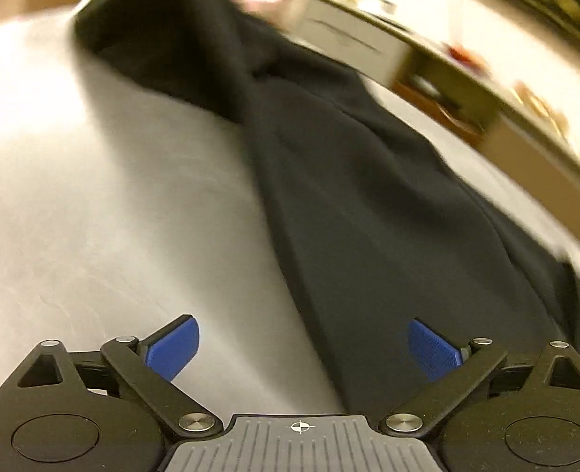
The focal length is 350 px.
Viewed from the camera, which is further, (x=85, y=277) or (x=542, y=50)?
(x=542, y=50)

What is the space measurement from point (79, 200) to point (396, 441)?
0.724 ft

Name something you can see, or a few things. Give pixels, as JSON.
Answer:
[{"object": "trousers", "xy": [368, 207]}]

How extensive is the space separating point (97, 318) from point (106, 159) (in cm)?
13.2

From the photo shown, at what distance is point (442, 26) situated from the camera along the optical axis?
1505mm

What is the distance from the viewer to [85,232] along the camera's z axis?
0.184 m

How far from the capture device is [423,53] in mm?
1427

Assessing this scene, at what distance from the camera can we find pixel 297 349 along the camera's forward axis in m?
0.179

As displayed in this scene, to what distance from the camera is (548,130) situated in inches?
47.59

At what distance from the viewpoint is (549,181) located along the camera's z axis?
118.9 centimetres

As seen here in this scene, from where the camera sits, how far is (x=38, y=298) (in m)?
0.148

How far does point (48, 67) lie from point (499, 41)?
184.7 cm

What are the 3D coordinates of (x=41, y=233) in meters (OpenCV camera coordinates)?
(-0.147, -0.003, 0.173)

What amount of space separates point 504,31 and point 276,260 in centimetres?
183.7

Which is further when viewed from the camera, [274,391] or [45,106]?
[45,106]

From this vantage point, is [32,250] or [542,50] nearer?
[32,250]

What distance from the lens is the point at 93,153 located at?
0.763 feet

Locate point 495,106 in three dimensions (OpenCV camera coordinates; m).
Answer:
(0.957, -0.621, 1.389)
